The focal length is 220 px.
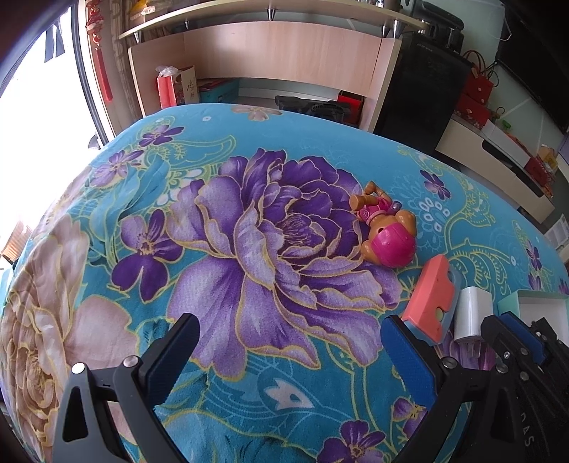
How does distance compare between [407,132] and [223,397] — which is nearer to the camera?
[223,397]

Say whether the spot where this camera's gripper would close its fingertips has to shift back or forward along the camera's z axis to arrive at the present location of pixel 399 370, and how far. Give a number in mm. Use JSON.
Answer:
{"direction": "back", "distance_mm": 48}

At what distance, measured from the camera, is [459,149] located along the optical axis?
857mm

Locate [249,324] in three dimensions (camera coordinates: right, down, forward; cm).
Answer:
(-2.4, 4.6, 13.1)

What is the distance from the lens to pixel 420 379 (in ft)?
0.206

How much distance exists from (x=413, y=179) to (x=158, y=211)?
266 mm

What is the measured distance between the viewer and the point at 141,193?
17.5 cm

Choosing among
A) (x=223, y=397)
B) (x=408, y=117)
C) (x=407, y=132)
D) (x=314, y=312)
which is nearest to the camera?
(x=223, y=397)

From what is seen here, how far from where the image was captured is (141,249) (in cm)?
14.4

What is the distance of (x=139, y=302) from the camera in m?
0.128

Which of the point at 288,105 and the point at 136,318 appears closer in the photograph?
the point at 136,318

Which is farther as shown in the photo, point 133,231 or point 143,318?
point 133,231

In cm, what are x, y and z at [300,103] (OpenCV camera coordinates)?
(5.9, -75.4, 93.2)

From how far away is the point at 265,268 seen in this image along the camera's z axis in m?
0.151

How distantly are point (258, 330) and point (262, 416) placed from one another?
0.180ft

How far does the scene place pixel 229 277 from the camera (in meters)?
0.145

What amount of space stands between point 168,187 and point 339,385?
217mm

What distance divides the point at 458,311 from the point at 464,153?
1.288 m

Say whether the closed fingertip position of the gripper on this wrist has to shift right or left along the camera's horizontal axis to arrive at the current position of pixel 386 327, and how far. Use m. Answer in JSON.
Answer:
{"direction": "right", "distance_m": 0.052}

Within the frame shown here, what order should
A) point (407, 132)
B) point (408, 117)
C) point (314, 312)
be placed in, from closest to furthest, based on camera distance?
point (314, 312)
point (408, 117)
point (407, 132)

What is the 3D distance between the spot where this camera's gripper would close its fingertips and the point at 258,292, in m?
0.024

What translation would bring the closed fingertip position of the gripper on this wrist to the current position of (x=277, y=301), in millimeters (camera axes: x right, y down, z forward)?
(-7, -2, 9)

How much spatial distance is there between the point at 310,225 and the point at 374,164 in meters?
0.123

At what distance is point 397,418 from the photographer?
10.0cm

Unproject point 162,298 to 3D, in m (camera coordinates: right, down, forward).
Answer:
(-0.089, 0.033, 0.132)

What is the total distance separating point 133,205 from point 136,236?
40mm

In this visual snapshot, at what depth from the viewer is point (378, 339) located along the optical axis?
13.0 centimetres
